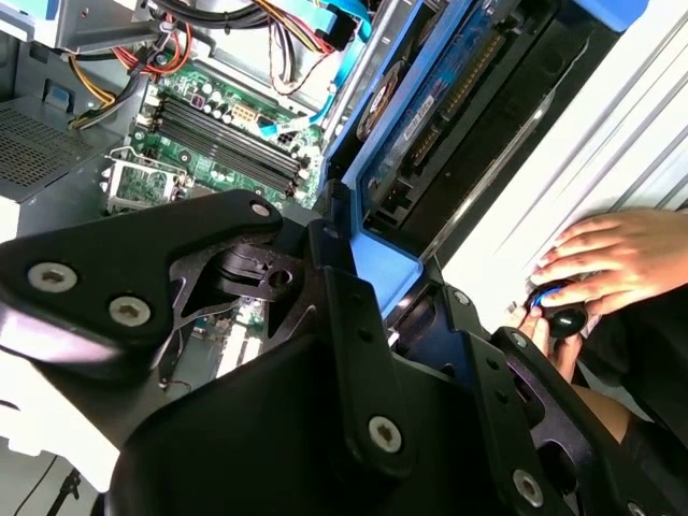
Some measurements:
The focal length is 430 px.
- shallower of pixel (173, 52) and pixel (644, 400): Pixel (173, 52)
- pixel (260, 111) distance to camera: 37.3 centimetres
- est. distance pixel (515, 191) to pixel (63, 392): 43.7 centimetres
- farther of pixel (63, 392) and pixel (515, 191): Pixel (515, 191)
- Euclidean pixel (260, 111)–pixel (58, 476): 164.9 centimetres
- pixel (418, 315) distance to camera: 13.3 centimetres
- distance from camera to pixel (58, 476): 143.8 centimetres
- point-to-point distance pixel (418, 315)–pixel (173, 52): 33.8 centimetres
